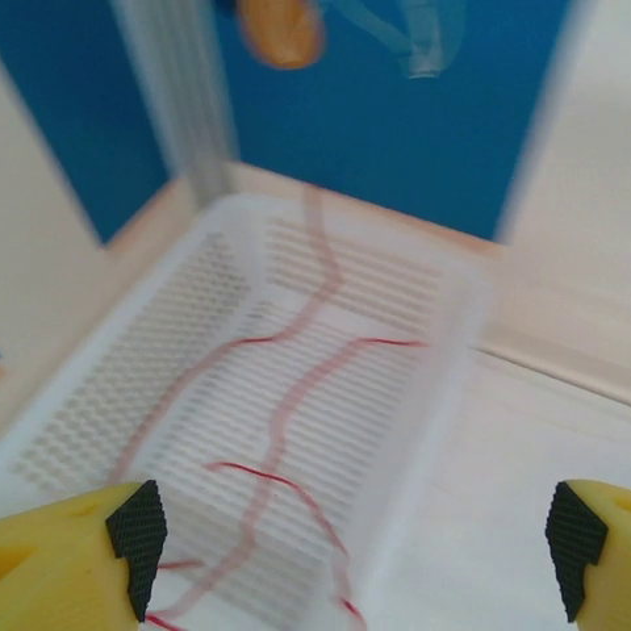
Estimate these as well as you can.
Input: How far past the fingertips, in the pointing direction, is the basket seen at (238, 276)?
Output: It's 16.3 inches.
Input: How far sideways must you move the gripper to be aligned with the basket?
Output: Should be 4.4 inches left.
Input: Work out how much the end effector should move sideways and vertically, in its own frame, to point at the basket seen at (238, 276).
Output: Move 4.4 inches left and 4.6 inches down.
